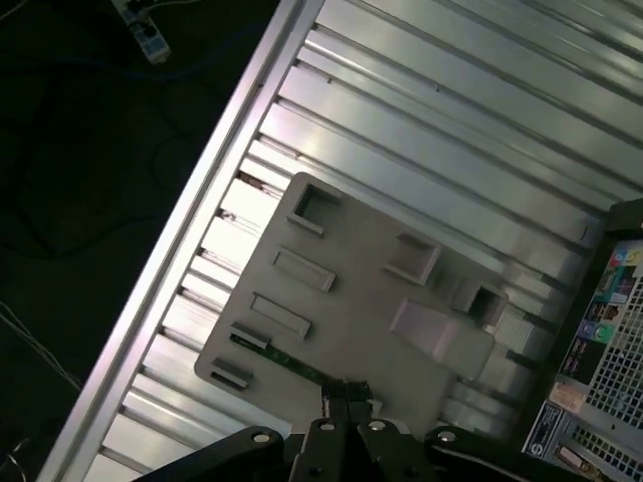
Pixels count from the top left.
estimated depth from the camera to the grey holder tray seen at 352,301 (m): 0.359
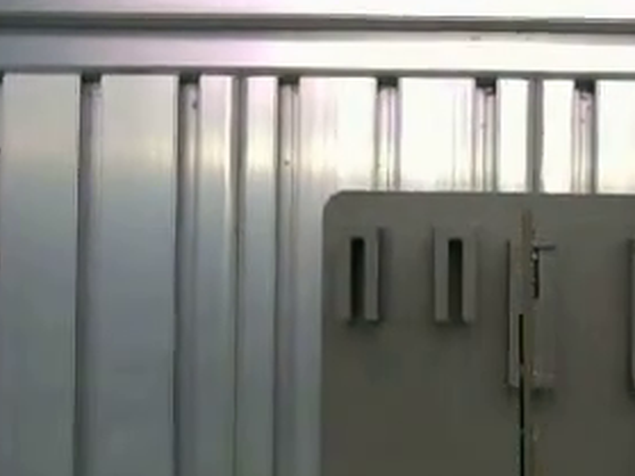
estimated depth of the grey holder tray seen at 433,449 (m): 0.349
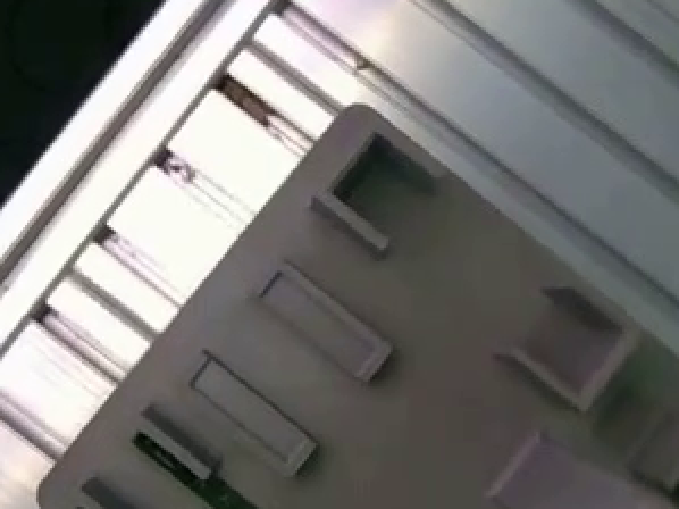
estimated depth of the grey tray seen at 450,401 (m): 0.359
